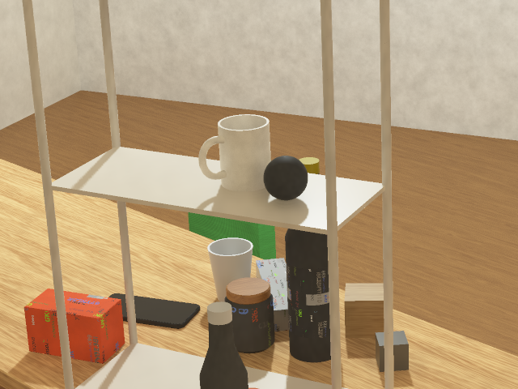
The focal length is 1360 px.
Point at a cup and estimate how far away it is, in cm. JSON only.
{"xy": [229, 262], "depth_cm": 215.5}
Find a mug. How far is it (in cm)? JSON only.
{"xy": [239, 152], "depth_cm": 174.3}
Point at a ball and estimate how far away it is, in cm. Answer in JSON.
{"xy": [286, 177], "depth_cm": 169.2}
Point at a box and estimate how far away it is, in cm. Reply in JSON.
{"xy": [84, 326], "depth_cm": 200.9}
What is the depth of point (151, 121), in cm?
577.6
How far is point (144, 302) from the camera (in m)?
2.192
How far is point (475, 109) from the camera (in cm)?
538.2
